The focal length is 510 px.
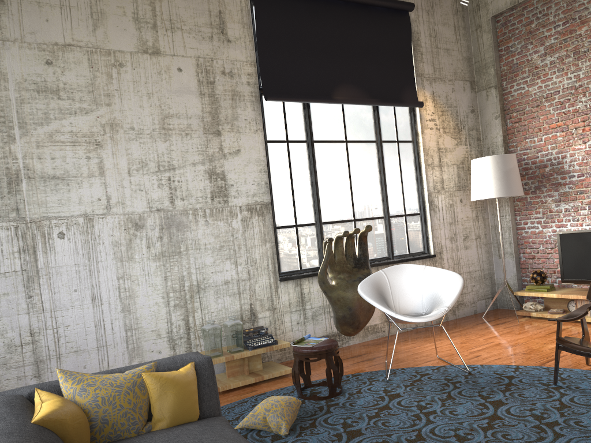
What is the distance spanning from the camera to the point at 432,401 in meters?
4.16

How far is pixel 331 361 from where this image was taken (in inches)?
177

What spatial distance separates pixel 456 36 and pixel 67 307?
654 centimetres

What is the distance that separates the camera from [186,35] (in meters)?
5.55

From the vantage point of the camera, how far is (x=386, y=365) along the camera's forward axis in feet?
17.4

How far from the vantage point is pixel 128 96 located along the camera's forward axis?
5.21 meters

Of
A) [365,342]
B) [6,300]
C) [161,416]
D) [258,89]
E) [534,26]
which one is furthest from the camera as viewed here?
[534,26]

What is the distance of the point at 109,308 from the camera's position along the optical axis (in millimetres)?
5033

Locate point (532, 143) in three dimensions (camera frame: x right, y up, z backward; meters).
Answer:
(3.37, 1.34, -7.26)

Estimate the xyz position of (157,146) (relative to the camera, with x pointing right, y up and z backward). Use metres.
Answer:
(-1.44, 0.96, -5.34)

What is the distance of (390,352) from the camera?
5912mm

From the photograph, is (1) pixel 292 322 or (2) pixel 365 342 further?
(2) pixel 365 342

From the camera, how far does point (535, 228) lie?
7.35 metres

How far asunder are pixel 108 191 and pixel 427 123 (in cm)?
452

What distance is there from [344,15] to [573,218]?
4.05 meters

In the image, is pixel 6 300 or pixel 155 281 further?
pixel 155 281

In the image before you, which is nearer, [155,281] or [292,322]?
[155,281]

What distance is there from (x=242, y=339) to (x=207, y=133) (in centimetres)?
226

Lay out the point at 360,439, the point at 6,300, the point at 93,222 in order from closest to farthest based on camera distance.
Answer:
the point at 360,439 < the point at 6,300 < the point at 93,222

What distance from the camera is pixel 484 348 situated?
5.63 meters

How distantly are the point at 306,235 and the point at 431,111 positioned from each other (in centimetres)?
275

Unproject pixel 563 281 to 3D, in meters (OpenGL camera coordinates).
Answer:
(3.49, -0.56, -6.68)

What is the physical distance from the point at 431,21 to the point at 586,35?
6.70 feet
